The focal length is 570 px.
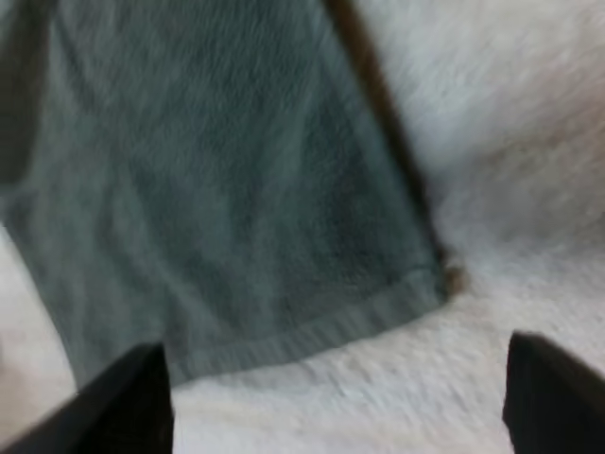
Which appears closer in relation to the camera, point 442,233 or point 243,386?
point 442,233

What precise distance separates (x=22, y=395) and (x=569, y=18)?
51.0 cm

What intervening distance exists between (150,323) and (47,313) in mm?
137

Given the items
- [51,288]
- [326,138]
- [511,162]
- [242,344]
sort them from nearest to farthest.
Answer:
[511,162] → [326,138] → [242,344] → [51,288]

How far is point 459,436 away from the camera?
0.640 feet

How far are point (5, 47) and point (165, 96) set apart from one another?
0.145m

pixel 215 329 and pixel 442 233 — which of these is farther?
pixel 215 329

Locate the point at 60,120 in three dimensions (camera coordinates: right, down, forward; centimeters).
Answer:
(-14.0, -6.5, 32.7)

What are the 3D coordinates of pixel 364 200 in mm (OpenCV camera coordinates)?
(19, -12, 193)

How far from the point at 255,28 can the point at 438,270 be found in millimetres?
103

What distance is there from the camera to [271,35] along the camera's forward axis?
198mm

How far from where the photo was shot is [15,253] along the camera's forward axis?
0.421 meters

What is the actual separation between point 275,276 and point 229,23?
0.319ft

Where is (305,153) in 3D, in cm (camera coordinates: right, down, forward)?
(-0.1, -2.9, 20.4)

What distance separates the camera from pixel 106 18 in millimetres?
274

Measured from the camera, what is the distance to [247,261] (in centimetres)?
24.0

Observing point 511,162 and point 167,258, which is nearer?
point 511,162

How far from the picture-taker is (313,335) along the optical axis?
23.1 centimetres

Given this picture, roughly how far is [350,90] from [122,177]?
15.6cm

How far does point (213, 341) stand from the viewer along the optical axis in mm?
280

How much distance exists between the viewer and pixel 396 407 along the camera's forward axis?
0.211m

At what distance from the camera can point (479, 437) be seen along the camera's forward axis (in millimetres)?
190

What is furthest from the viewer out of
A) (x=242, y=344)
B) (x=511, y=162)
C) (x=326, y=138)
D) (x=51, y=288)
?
(x=51, y=288)
